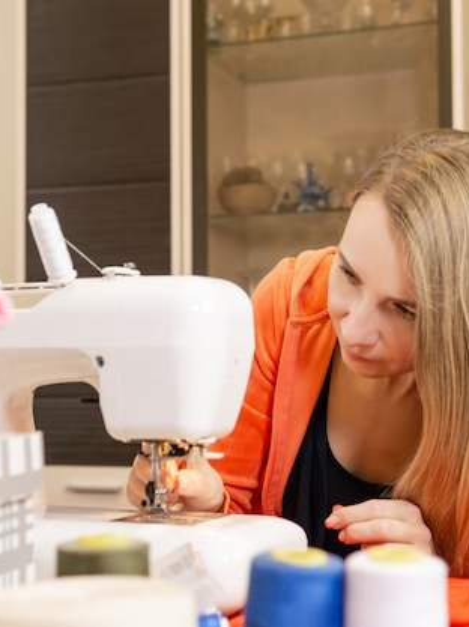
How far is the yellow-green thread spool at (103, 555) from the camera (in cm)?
52.8
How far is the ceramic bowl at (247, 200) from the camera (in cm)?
250.0
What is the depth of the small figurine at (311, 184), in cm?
249.8
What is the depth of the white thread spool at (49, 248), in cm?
90.3
